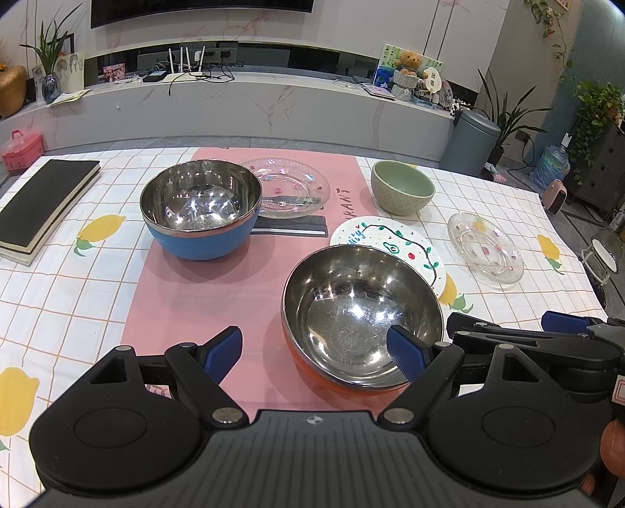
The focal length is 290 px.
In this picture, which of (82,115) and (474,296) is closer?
(474,296)

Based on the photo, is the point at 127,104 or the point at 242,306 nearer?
the point at 242,306

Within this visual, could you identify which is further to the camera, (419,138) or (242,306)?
(419,138)

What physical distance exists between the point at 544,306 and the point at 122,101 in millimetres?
1732

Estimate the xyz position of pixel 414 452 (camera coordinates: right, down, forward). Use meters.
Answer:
(0.020, 0.038, 0.047)

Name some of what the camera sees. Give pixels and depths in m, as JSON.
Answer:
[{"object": "dark notebook", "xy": [291, 226], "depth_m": 0.354}]

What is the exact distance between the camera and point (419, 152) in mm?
1520

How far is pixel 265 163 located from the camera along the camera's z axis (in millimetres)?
425

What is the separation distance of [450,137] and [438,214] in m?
1.331

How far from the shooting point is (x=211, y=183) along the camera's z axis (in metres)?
0.306

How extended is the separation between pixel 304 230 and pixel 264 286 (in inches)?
3.84

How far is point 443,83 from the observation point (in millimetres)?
1394

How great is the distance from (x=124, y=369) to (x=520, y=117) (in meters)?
2.111

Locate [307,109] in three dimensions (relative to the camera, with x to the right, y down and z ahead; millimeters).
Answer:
(-28, -742, 1297)

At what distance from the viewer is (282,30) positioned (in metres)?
1.158

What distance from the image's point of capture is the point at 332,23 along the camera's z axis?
114.4 centimetres

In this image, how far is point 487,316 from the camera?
12.23 inches

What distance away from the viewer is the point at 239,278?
0.290 metres
